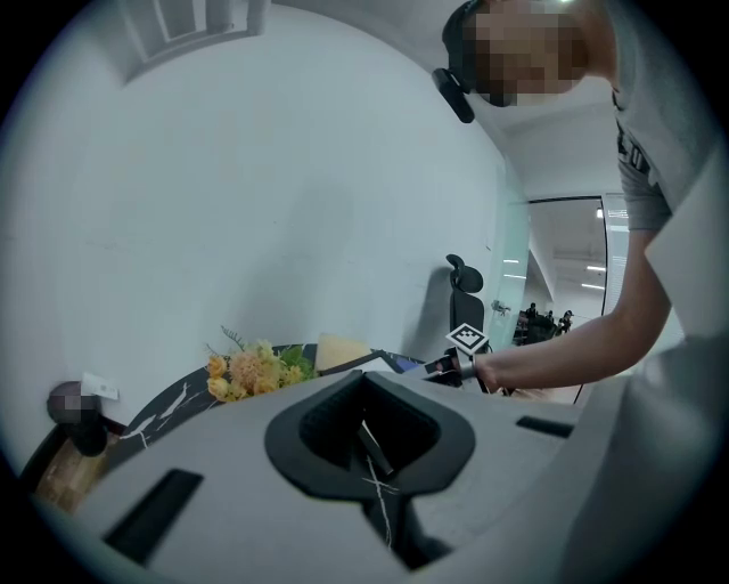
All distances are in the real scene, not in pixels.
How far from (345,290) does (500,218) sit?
4.826ft

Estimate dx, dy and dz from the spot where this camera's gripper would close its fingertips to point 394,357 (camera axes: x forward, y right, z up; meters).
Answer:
(0.466, 0.100, -0.183)

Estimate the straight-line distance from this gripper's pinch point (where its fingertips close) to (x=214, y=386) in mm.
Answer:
270

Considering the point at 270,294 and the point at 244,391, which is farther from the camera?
the point at 270,294

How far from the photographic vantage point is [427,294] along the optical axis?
85.6 cm

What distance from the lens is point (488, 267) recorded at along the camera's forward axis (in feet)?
3.758

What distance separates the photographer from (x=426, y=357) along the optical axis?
3.066 feet

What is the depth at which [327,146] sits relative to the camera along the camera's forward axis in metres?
0.521

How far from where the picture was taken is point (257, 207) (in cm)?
46.0

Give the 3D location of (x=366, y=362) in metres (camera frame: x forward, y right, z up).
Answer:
(0.361, 0.005, -0.158)

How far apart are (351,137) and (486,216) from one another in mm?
1108

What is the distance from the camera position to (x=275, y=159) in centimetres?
45.1

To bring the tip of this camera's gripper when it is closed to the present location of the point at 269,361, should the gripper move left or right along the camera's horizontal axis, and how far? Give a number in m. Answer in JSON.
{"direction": "left", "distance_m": 0.165}

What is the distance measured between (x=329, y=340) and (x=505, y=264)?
1.516 metres

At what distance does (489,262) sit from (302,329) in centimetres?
135.7

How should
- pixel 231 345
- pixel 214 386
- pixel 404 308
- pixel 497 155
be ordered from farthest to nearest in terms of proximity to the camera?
pixel 497 155
pixel 404 308
pixel 231 345
pixel 214 386

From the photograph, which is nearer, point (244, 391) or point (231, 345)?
point (244, 391)

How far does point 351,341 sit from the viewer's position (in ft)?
1.682

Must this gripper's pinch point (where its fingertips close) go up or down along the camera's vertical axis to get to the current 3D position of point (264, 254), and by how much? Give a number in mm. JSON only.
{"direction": "up", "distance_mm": 165}

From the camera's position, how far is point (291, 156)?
1.554ft

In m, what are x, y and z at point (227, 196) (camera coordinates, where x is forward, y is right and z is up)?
(0.409, -0.421, 0.288)

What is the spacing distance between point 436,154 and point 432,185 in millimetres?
217

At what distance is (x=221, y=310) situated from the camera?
0.449 m

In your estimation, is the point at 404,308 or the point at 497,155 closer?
the point at 404,308

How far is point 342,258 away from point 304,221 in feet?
0.599

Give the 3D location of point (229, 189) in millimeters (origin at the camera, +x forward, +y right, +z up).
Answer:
(407, -416, 311)

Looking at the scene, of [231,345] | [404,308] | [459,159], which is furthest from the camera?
[459,159]
